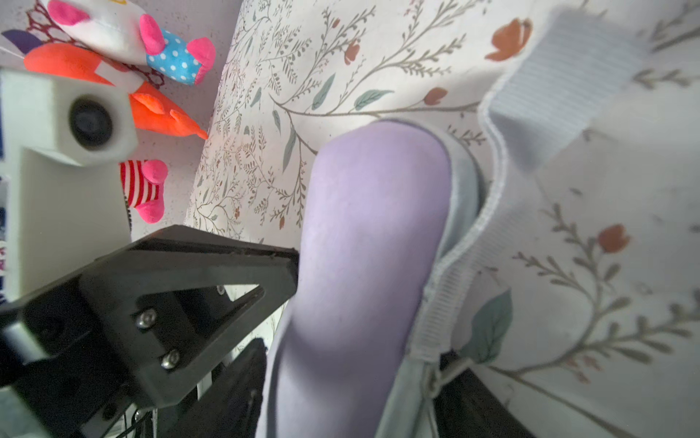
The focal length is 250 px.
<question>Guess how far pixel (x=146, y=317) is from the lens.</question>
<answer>Maybe 9.5 cm.</answer>
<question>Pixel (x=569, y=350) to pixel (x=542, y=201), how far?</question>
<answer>Approximately 4.3 cm.</answer>
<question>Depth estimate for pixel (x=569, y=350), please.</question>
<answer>Maybe 7.2 cm.</answer>
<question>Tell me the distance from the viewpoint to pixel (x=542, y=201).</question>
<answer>The depth is 8.3 cm.</answer>
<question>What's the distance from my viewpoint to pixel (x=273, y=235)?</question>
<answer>21.5 cm, roughly.</answer>
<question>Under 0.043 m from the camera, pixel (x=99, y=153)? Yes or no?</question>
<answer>No.</answer>
